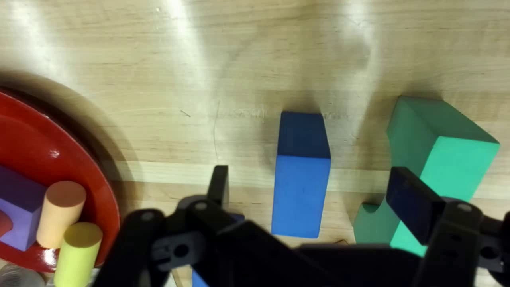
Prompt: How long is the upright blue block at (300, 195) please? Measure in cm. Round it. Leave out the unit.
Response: 10

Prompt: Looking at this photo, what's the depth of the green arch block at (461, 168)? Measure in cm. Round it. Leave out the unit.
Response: 18

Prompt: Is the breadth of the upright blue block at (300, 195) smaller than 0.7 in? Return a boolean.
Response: false

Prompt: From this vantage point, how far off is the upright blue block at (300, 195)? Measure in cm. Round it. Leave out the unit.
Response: 19

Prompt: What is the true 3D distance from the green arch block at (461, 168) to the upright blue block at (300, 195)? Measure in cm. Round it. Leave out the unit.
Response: 10

